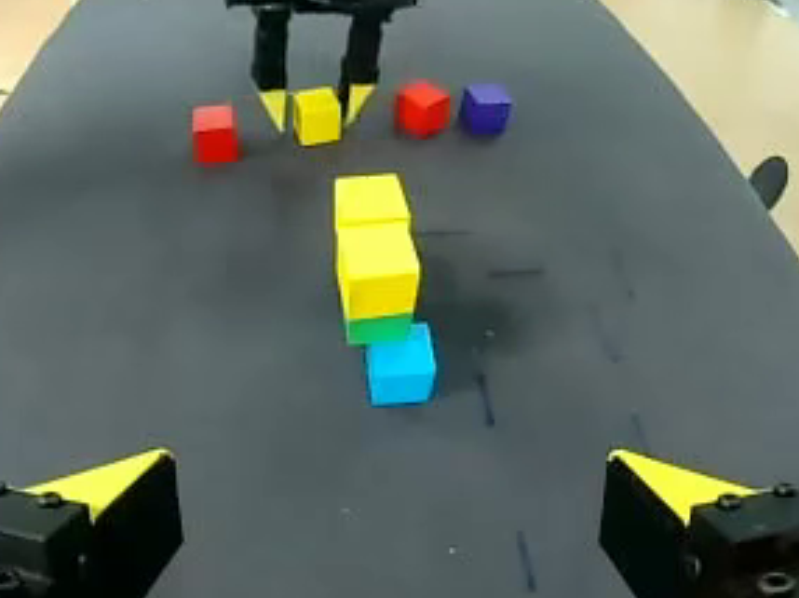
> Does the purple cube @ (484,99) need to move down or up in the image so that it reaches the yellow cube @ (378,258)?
down
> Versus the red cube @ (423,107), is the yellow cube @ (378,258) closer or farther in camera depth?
closer
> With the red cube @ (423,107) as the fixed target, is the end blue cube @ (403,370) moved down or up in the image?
up
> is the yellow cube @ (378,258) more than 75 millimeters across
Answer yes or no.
no
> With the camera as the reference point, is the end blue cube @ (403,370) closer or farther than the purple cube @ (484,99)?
closer
